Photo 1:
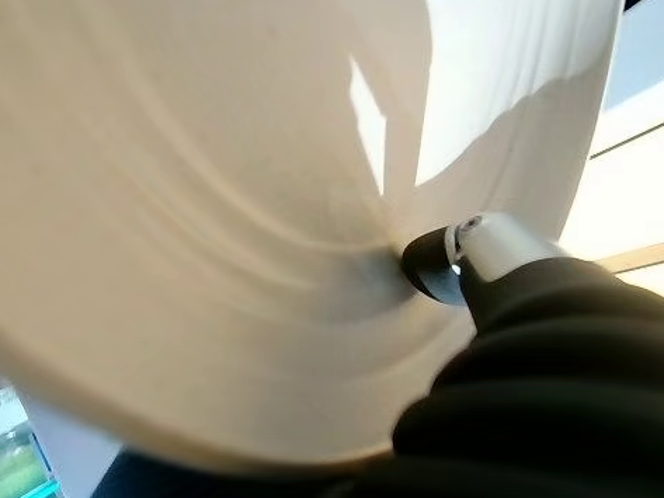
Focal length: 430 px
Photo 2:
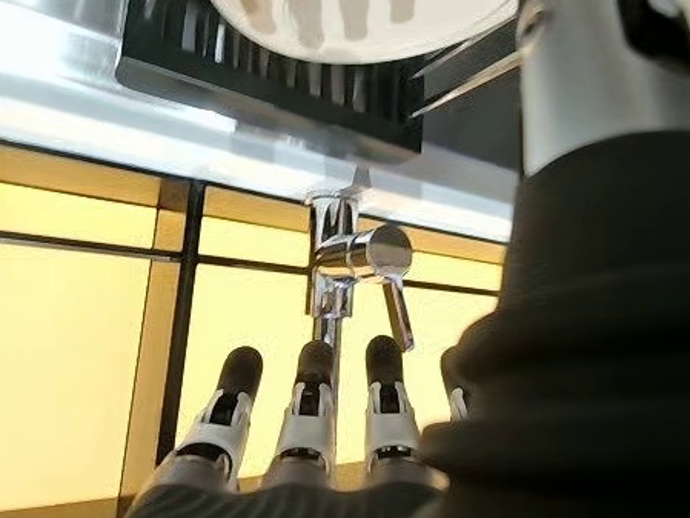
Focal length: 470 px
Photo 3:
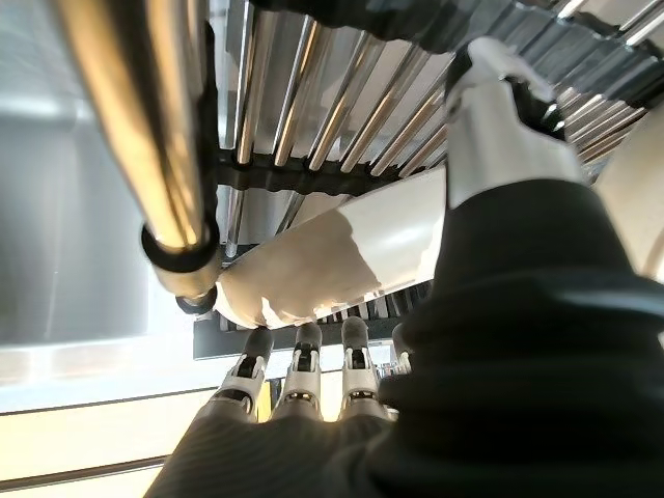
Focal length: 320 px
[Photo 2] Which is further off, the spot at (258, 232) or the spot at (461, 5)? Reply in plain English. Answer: Probably the spot at (258, 232).
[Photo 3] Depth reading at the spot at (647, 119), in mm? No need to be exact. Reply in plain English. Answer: 123 mm, roughly.
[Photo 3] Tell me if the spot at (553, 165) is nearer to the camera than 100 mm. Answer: yes
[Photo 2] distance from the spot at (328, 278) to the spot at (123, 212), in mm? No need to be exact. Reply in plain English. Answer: Roughly 162 mm.
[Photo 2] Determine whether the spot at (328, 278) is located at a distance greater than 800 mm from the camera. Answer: no
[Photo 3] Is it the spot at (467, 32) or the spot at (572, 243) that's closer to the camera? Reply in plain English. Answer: That's the spot at (572, 243).
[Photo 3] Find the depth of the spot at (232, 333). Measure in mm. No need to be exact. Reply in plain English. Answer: 234 mm.
